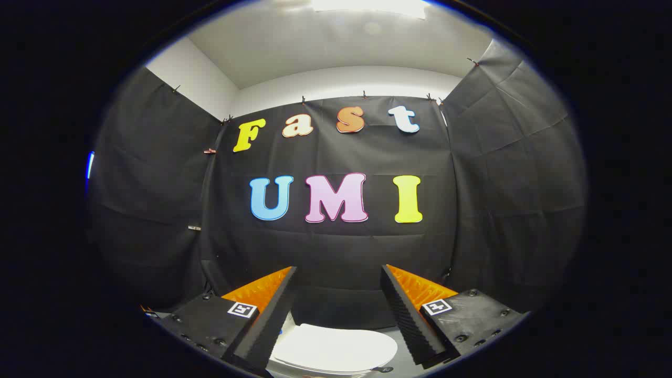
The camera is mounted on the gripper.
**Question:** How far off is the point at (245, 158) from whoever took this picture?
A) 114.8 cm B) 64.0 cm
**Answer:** A

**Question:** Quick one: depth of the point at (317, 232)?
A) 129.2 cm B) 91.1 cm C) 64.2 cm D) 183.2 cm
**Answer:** B

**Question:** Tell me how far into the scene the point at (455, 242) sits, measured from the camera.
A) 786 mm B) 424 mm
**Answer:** A

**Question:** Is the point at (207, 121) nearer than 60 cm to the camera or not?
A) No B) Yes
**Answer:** A

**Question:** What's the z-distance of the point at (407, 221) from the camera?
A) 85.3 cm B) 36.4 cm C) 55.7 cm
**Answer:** A

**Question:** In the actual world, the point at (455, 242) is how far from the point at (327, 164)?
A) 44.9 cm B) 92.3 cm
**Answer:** B

